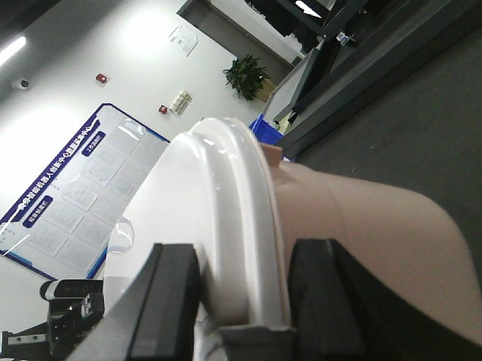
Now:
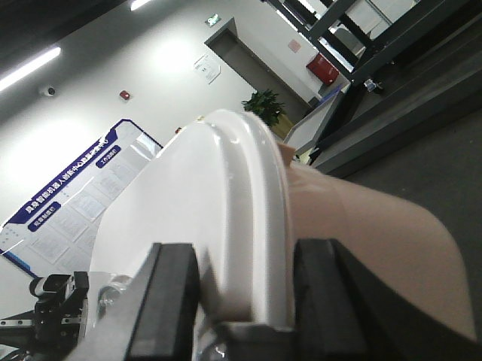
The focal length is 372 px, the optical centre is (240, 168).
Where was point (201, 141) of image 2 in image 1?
moved
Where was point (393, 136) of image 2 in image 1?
[360, 92]
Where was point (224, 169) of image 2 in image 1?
moved
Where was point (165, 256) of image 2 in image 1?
on the gripper
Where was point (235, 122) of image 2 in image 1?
moved
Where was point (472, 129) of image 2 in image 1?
[436, 76]
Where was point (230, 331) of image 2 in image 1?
on the gripper
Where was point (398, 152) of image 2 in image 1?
[368, 108]
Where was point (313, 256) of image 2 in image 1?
on the gripper
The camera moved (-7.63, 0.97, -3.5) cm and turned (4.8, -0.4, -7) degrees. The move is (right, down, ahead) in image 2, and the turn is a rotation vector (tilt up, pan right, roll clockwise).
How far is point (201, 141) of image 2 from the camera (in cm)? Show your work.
Match in image 1: it moved, so can't triangulate
Estimated depth ≈ 15.8 cm
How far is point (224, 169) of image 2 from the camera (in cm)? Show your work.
Match in image 1: it moved, so can't triangulate
Estimated depth ≈ 13.2 cm
